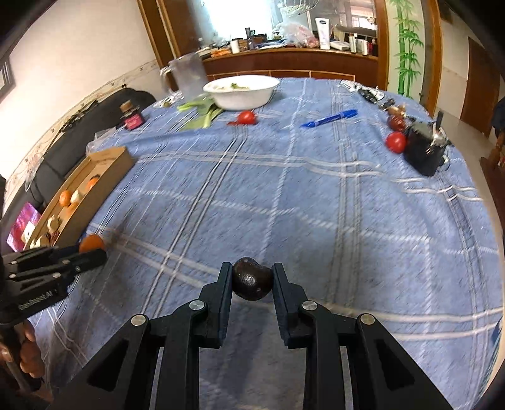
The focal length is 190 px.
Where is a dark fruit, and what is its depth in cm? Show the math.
Pixel: (252, 279)
Opposite edges: (252, 258), (252, 301)
Size in the image = 301 - 258 = 43 px
True size ≈ 2.6 cm
Distance = focal length * true size / size in the image = 190 * 2.6 / 43 = 11.5 cm
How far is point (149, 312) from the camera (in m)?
0.139
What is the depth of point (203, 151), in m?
0.270
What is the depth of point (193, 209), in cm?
20.3
